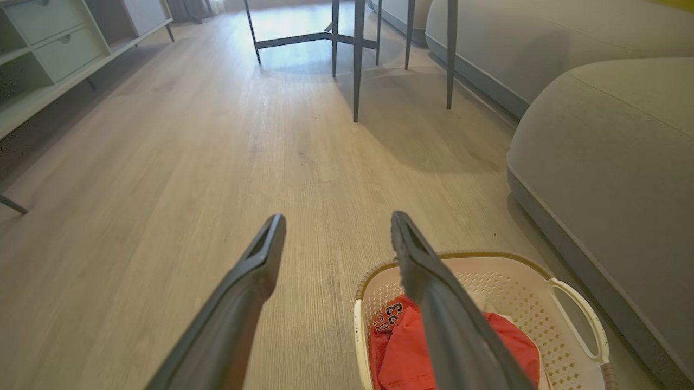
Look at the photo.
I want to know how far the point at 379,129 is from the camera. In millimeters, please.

990

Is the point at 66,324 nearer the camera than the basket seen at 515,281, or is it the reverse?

basket seen at 515,281

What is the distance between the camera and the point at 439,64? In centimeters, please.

142.1

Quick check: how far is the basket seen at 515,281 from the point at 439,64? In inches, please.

51.5

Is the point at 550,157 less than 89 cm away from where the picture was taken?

Yes

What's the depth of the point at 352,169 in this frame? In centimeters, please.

83.4

